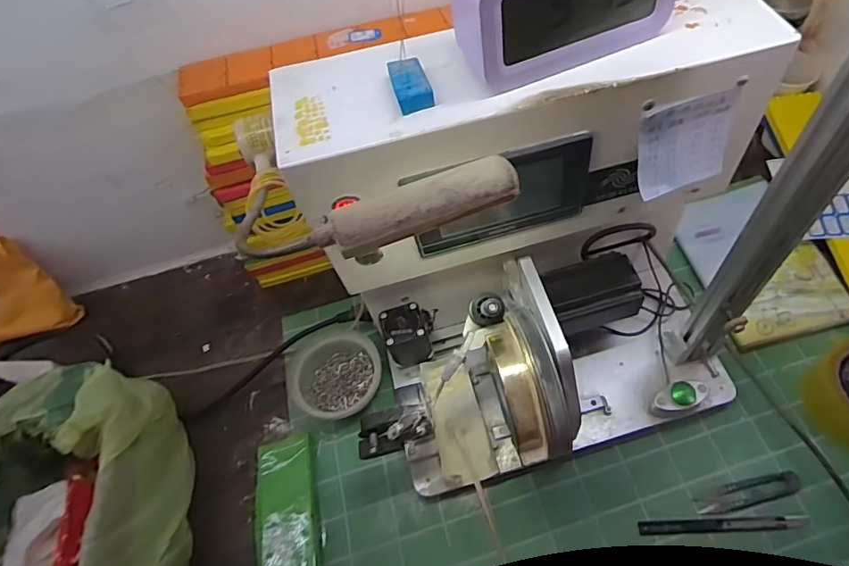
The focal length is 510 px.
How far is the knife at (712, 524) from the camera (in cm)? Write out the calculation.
Edges: (638, 528), (808, 521)
True size parallel to the image plane ≈ 16.2 cm
Apparent size = √((808 − 638)² + (528 − 521)²) = 170 px
Distance from the camera = focal length × true size ÷ apparent size = 510 × 16.2 ÷ 170 = 48.6 cm
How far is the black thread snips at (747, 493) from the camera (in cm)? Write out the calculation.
Edges: (696, 507), (800, 479)
True size parallel to the image plane ≈ 10.6 cm
Apparent size = √((800 − 696)² + (507 − 479)²) = 108 px
Distance from the camera = focal length × true size ÷ apparent size = 510 × 10.6 ÷ 108 = 50.1 cm
